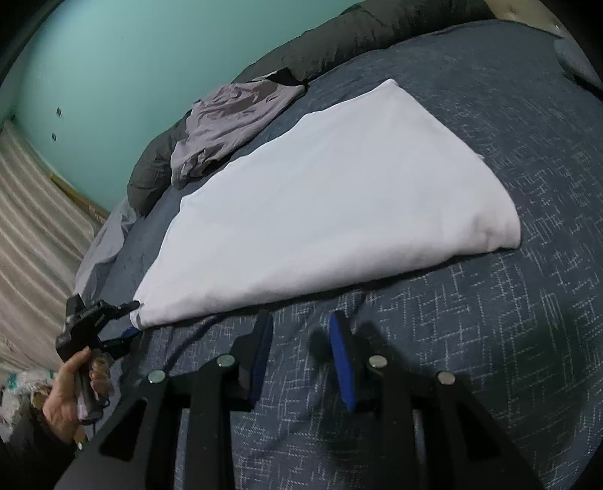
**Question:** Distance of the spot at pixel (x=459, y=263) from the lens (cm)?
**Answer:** 10.9cm

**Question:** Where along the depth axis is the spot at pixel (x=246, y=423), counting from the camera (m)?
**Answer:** 0.127m

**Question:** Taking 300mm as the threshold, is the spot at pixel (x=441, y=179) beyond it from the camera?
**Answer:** no

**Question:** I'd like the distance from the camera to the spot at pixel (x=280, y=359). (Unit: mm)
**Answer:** 148mm

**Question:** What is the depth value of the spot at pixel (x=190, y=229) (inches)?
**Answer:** 13.5in

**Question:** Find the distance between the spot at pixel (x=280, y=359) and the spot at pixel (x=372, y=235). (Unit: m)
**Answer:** 0.102m

